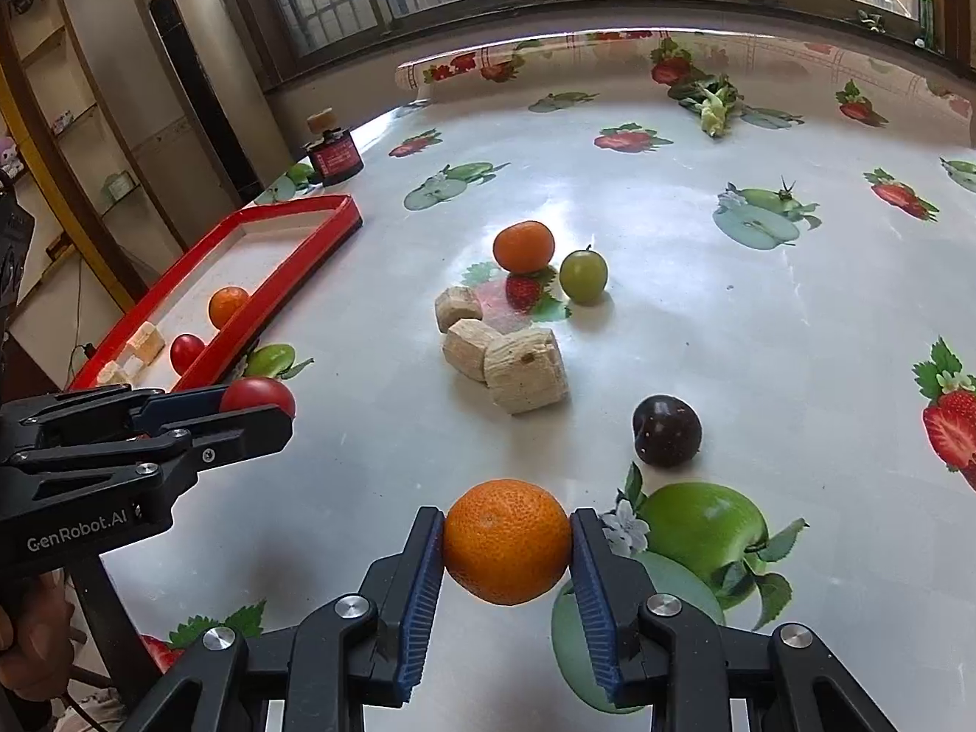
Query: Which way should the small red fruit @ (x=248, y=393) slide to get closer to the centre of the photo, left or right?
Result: right
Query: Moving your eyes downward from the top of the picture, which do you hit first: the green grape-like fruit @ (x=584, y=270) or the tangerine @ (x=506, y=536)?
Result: the green grape-like fruit
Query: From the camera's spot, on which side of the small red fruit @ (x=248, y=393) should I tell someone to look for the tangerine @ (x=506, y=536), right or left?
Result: right
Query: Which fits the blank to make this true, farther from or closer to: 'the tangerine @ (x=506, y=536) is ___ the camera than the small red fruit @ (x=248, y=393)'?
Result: closer to
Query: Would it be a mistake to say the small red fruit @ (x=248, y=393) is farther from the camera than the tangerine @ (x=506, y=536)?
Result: no
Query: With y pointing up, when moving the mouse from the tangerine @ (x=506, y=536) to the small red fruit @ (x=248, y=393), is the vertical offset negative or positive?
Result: positive
